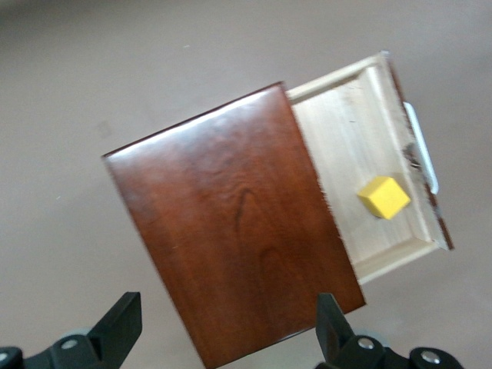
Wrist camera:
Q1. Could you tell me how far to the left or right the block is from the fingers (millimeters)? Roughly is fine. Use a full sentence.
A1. For the fingers to line up with the block, the hand should shift 222 millimeters to the right.

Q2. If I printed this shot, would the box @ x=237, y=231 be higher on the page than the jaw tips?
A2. Yes.

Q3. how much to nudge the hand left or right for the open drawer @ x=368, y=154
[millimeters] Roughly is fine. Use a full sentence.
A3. Measured sideways from the fingers, the position of the open drawer is 213 millimeters to the right.

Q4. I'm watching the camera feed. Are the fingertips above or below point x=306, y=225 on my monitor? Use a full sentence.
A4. The fingertips appear below point x=306, y=225 in the photo.

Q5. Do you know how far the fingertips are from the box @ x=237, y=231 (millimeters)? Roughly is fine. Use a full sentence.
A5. From the fingertips, the distance to the box comes to 245 millimeters.

